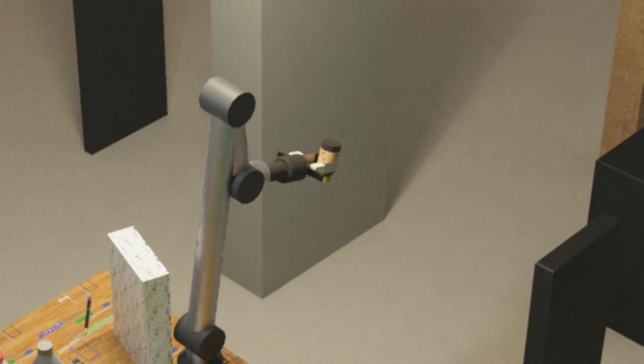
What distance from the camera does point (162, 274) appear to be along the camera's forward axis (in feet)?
11.409

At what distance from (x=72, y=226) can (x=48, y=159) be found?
1.253 ft

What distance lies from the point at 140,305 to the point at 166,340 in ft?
0.378

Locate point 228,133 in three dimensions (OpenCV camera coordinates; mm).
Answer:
(-186, -97, 3335)

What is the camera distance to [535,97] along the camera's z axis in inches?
230.26

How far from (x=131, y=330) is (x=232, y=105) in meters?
0.634

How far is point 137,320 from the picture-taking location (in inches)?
140.34

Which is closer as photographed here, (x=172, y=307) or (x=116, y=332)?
(x=116, y=332)

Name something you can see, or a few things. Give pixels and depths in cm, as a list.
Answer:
- box (140, 299): 350.8 cm

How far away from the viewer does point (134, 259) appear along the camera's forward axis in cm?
351.7

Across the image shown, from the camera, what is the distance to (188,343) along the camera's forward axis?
357.4 cm

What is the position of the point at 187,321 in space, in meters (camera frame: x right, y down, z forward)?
(-0.290, 0.302, 3.584)

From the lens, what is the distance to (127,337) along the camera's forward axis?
3671mm

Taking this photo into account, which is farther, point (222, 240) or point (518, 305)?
point (518, 305)

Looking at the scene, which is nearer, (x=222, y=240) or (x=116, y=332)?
(x=222, y=240)

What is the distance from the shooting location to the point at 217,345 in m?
3.594

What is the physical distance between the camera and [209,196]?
3406 millimetres

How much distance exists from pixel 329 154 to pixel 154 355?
0.577 metres
